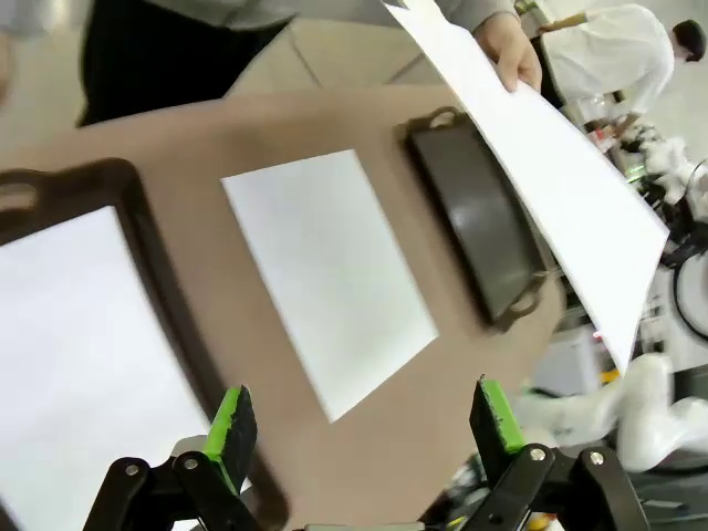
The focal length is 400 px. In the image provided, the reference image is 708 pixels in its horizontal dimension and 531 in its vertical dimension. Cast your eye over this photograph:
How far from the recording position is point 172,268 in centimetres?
32.7

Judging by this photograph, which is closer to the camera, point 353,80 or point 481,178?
point 481,178

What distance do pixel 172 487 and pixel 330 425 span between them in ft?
1.161

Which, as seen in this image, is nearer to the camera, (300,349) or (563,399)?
(300,349)

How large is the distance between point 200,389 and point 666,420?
0.854 m

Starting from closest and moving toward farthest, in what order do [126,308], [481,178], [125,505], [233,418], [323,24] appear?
[125,505]
[233,418]
[126,308]
[481,178]
[323,24]

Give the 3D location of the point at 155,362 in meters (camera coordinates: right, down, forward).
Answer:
(-0.182, 0.070, 0.318)

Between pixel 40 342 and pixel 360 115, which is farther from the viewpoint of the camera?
pixel 360 115

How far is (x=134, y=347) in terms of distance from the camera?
0.309m

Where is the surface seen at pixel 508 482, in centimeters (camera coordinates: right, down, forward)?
(3.8, 5.1, 8.9)

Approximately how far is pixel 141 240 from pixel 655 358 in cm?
94.4

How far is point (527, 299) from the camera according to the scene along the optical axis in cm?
74.0

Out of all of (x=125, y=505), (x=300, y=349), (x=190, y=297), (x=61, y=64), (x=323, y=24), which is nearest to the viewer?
(x=125, y=505)

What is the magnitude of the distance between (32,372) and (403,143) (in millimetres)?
603

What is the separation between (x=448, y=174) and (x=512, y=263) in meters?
0.230

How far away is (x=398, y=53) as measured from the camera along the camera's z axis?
90.38 inches

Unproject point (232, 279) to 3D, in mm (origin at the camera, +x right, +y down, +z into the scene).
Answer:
(-130, -4, 392)

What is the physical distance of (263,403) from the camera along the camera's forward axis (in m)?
0.381

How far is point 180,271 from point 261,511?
0.249m

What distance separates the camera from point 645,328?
2164mm

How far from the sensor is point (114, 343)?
29.8 centimetres

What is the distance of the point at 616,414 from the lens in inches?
28.07

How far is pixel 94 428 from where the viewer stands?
0.877 ft
